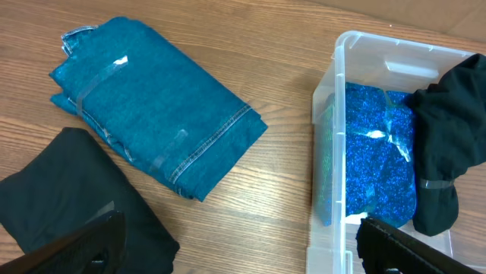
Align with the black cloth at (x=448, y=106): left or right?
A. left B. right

B.

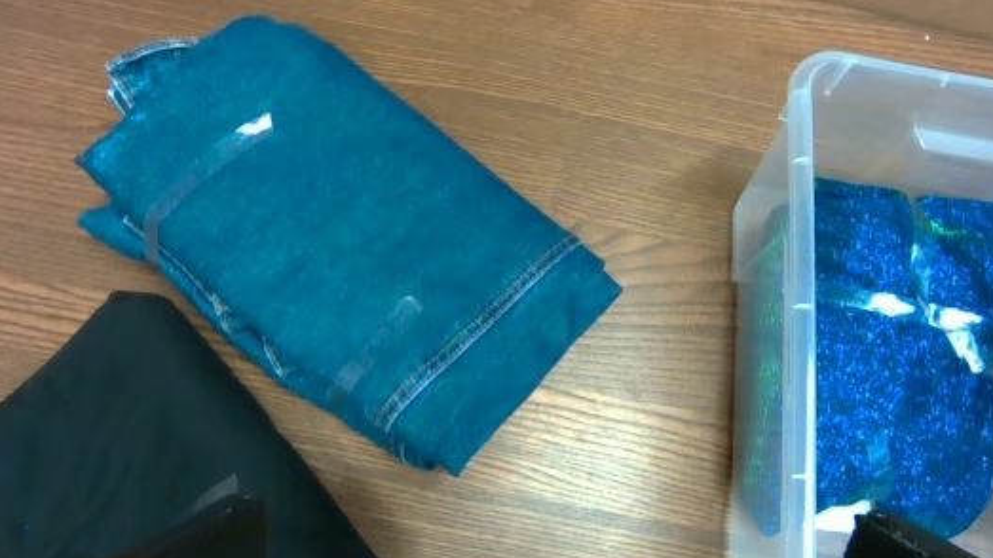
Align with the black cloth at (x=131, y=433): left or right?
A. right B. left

B.

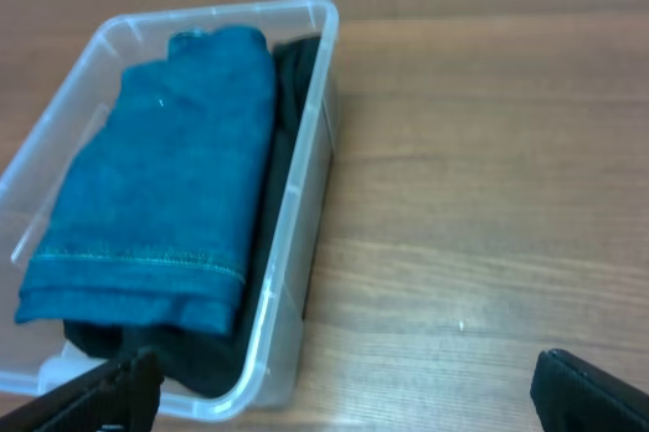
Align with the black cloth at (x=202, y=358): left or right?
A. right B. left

B.

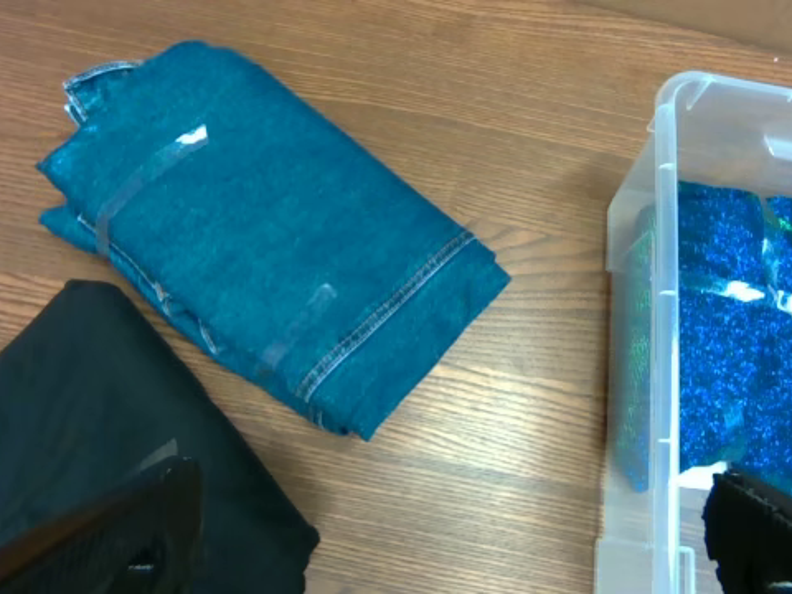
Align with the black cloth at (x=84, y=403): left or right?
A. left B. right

A.

